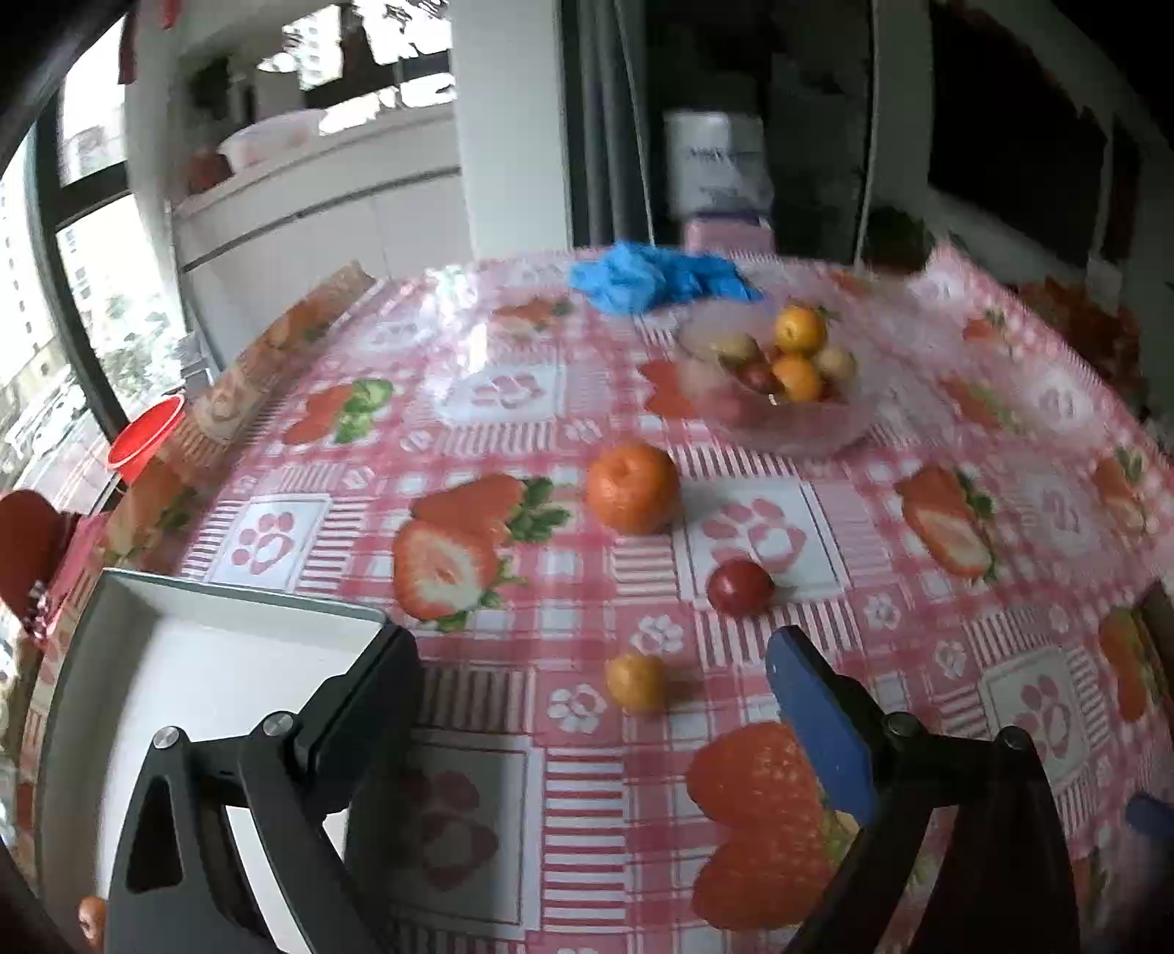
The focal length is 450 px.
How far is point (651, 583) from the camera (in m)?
0.183
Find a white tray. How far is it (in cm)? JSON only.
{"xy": [271, 660], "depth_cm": 15.3}
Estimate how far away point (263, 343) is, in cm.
32.0
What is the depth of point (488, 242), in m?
1.074
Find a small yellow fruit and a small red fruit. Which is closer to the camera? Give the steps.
Small yellow fruit: pixel (637, 680), depth ~ 13.6 cm
Small red fruit: pixel (739, 588), depth ~ 15.9 cm
Comparison: 13.6 < 15.9
Closer: small yellow fruit
